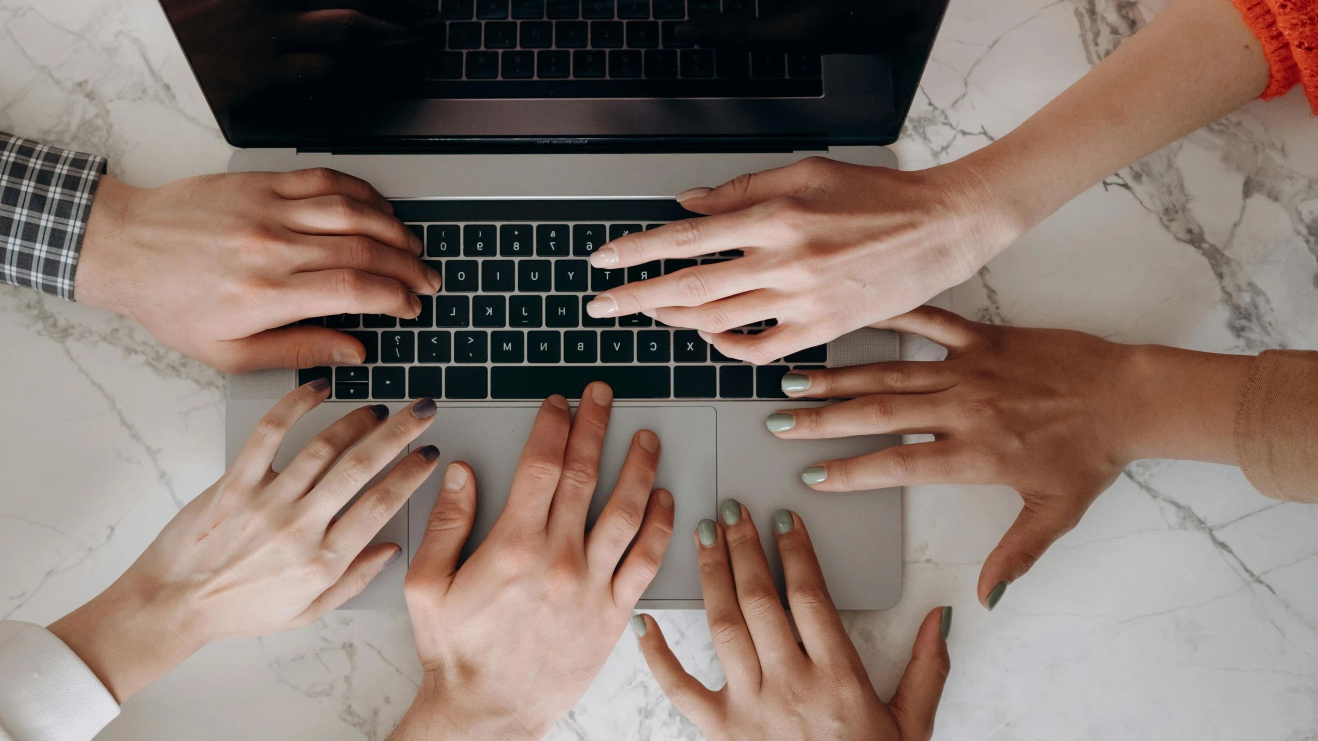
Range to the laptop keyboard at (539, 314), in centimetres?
44.8 cm
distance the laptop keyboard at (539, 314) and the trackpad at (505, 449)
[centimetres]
7.3 cm
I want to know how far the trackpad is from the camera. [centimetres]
44.9 cm
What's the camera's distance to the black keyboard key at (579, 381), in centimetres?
45.0 cm
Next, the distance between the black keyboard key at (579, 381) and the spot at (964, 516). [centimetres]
22.0 cm
